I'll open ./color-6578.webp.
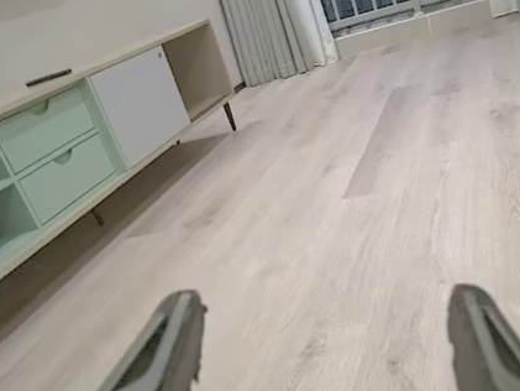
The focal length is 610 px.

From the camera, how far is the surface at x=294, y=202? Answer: The estimated depth of the surface at x=294, y=202 from the camera is 1.81 m.
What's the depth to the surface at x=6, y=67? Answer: The picture puts the surface at x=6, y=67 at a depth of 2.20 m.
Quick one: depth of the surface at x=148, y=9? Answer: The camera depth at the surface at x=148, y=9 is 3.14 m.
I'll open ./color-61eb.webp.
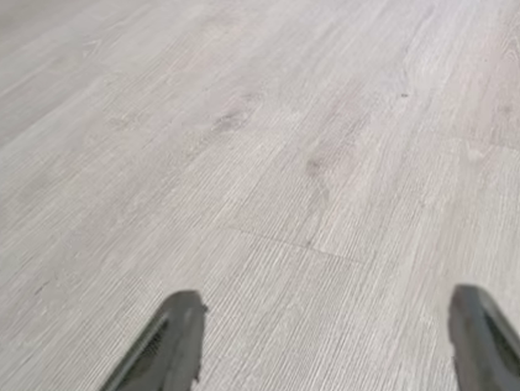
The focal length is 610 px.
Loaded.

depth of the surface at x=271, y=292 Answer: The surface at x=271, y=292 appears at a camera distance of 0.67 m.
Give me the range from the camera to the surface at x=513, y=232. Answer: Measured from the camera, the surface at x=513, y=232 is 0.73 m away.
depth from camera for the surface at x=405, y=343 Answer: Relative to the camera, the surface at x=405, y=343 sits at a depth of 0.61 m.
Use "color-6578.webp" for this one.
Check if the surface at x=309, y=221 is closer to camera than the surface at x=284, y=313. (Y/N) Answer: N
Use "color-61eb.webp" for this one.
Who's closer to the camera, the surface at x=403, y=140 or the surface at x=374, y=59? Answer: Of the surface at x=403, y=140 and the surface at x=374, y=59, the one in front from the camera's view is the surface at x=403, y=140.
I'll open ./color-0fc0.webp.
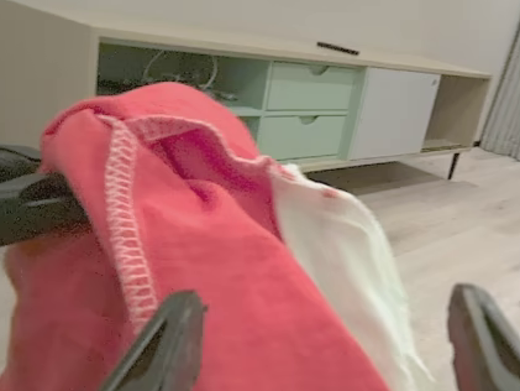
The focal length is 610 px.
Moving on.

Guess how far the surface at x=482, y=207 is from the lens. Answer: The surface at x=482, y=207 appears at a camera distance of 2.44 m.
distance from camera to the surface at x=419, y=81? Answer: The surface at x=419, y=81 lies at roughly 2.25 m from the camera.
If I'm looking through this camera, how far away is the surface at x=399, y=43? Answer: From the lens, the surface at x=399, y=43 is about 2.78 m away.
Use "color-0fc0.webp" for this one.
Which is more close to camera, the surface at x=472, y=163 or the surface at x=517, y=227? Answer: Of the surface at x=472, y=163 and the surface at x=517, y=227, the lower depth value goes to the surface at x=517, y=227.
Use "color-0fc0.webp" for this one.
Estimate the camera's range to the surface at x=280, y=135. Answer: The surface at x=280, y=135 has a depth from the camera of 1.80 m.
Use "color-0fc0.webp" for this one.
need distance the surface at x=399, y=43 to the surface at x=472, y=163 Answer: Measured in 3D, the distance from the surface at x=399, y=43 to the surface at x=472, y=163 is 0.86 m.
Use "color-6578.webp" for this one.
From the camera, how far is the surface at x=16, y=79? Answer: Seen from the camera, the surface at x=16, y=79 lies at a depth of 2.23 m.
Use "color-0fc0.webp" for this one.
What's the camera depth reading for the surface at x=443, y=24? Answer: The camera is separated from the surface at x=443, y=24 by 3.01 m.
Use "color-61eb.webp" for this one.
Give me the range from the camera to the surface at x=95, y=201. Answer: The surface at x=95, y=201 is at a depth of 0.80 m.
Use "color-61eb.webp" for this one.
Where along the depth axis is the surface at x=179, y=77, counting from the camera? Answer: From the lens, the surface at x=179, y=77 is about 1.05 m away.
